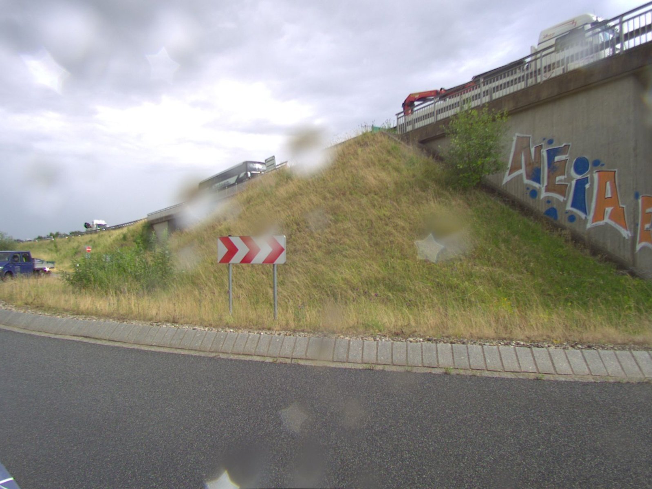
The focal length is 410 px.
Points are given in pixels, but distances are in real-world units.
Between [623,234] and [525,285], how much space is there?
4640mm

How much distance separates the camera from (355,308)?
28.0 feet

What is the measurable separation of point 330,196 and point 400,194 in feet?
7.45

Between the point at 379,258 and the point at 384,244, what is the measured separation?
0.67 metres

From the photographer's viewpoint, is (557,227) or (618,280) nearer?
(618,280)

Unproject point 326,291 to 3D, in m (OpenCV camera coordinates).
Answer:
(0.00, 1.06, 9.40)

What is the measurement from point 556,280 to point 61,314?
10599 mm

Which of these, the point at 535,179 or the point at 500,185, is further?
the point at 500,185

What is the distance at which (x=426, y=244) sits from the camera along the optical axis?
35.0 feet

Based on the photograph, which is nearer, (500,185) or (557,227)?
(557,227)

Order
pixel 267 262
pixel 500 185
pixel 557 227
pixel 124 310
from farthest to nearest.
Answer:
1. pixel 500 185
2. pixel 557 227
3. pixel 124 310
4. pixel 267 262

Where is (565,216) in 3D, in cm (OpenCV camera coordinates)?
(716, -81, 1280)

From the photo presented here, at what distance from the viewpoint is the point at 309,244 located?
11581 millimetres

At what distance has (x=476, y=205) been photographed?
12.3 meters

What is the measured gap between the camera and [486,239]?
10.8 m

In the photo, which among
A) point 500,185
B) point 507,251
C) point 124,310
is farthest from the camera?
point 500,185

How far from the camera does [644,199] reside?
453 inches

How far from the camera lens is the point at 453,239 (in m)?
10.8

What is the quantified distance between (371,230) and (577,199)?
6281mm

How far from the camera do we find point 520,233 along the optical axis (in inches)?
436

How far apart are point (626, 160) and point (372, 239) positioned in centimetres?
712

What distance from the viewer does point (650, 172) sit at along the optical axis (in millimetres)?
11732

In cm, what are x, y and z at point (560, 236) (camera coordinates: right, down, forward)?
(612, -19, 1117)
